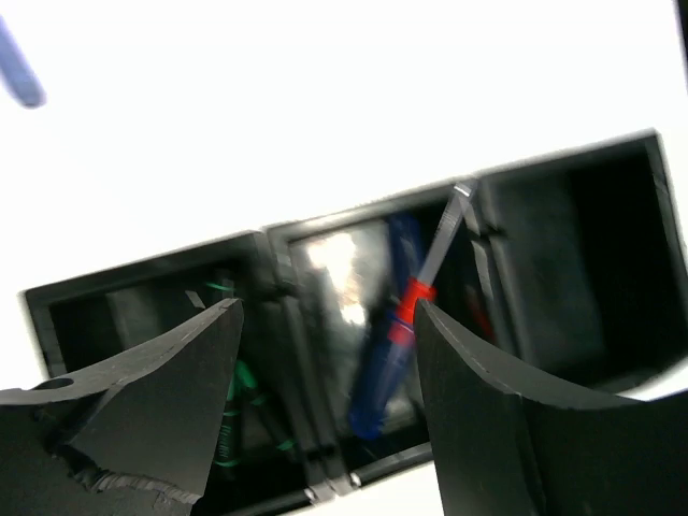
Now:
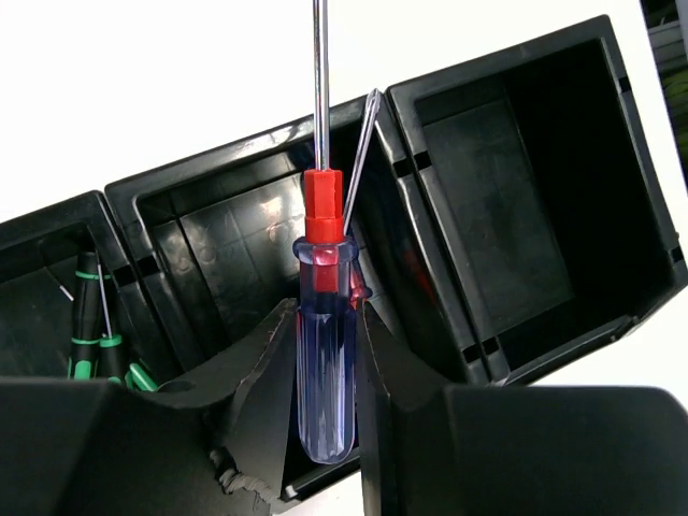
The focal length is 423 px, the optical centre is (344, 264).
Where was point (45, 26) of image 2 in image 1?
[209, 92]
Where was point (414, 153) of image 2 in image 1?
[494, 228]
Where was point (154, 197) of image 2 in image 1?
[297, 239]
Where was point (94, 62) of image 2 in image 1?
[240, 121]
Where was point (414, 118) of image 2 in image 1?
[493, 199]
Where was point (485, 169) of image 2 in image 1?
[538, 231]
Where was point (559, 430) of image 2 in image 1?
on the gripper
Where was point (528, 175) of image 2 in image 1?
[574, 240]
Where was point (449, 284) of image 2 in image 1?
[506, 327]
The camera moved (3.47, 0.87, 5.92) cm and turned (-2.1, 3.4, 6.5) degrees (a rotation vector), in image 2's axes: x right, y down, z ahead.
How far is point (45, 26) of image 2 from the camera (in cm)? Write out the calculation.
In image 1: (209, 92)
Lens distortion: small
With the camera's turn undone = (209, 92) rotated by (2.1, -3.4, -6.5) degrees = (158, 88)
Shift in x = 158 - 45 = 113 px
Pixels from centre = 158 - 344 = -186 px
Depth = (focal length * move right - pixels from centre * move ahead) / shift = (423 * 3.47 - (-186) * 5.92) / 113 = (1467.81 - (-1101.12)) / 113 = 2568.93 / 113 = 22.7 cm
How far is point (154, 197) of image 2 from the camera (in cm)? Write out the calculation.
In image 1: (297, 239)
Lens distortion: small
With the camera's turn undone = (297, 239) rotated by (2.1, -3.4, -6.5) degrees = (268, 230)
Shift in x = 268 - 154 = 114 px
Pixels from centre = 268 - 344 = -76 px
Depth = (focal length * move right - pixels from centre * move ahead) / shift = (423 * 3.47 - (-76) * 5.92) / 114 = (1467.81 - (-449.92)) / 114 = 1917.73 / 114 = 16.8 cm
